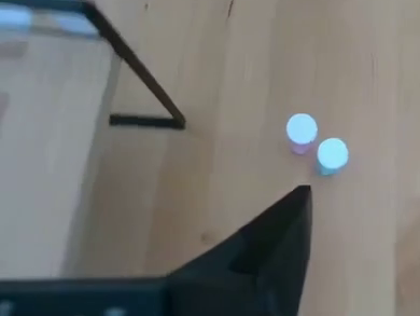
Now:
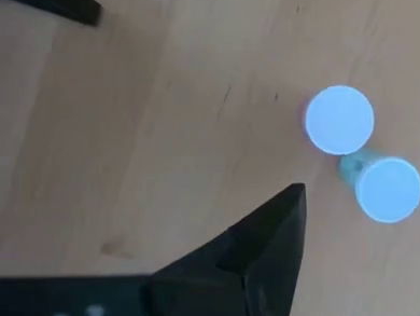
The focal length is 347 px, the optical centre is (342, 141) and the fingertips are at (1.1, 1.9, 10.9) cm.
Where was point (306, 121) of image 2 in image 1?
[287, 130]
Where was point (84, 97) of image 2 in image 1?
[183, 163]
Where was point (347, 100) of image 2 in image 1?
[302, 119]
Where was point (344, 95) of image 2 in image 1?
[300, 118]
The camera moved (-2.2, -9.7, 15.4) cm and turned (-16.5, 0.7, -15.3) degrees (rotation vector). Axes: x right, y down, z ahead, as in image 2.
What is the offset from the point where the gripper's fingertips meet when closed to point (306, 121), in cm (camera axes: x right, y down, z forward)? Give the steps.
Match in image 1: (287, 130)
Lens distortion: small
With the camera's turn undone = (287, 130) rotated by (16.5, -0.7, 15.3) degrees = (298, 11)
Parallax in y = 11 - 121 = -110 px
Pixels from centre = 11 - 141 = -130 px
Depth = (focal length * move down - pixels from centre * move ahead) / parallax = (347 * (-9.7) - (-130) * 15.4) / (-110) = (-3365.9 - (-2002)) / (-110) = -1363.9 / (-110) = 12.4 cm
Right of the camera = (x - centre x) * depth / focal length = (306 - 342) * 12.4 / 347 = -1.3 cm
Down from the camera = (y - centre y) * depth / focal length = (121 - 141) * 12.4 / 347 = -0.7 cm
Offset = (right, down, depth) - fingertips = (-1.3, -0.7, 12.4) - (1.1, 1.9, 10.9) = (-2.4, -2.6, 1.5) cm
Is that point where the fingertips would close? no
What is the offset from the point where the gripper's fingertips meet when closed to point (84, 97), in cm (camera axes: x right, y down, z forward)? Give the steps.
Match in image 1: (183, 163)
Lens distortion: small
With the camera's turn undone = (183, 163) rotated by (16.5, -0.7, 15.3) degrees = (185, 17)
Parallax in x = 185 - 84 = 101 px
Pixels from centre = 185 - 342 = -157 px
Depth = (focal length * move right - pixels from centre * move ahead) / parallax = (347 * (-2.2) - (-157) * 15.4) / 101 = (-763.4 - (-2417.8)) / 101 = 1654.4 / 101 = 16.4 cm
Right of the camera = (x - centre x) * depth / focal length = (84 - 342) * 16.4 / 347 = -12.2 cm
Down from the camera = (y - centre y) * depth / focal length = (97 - 141) * 16.4 / 347 = -2.1 cm
Offset = (right, down, depth) - fingertips = (-12.2, -2.1, 16.4) - (1.1, 1.9, 10.9) = (-13.3, -4.0, 5.5) cm
Is that point where the fingertips would close? no
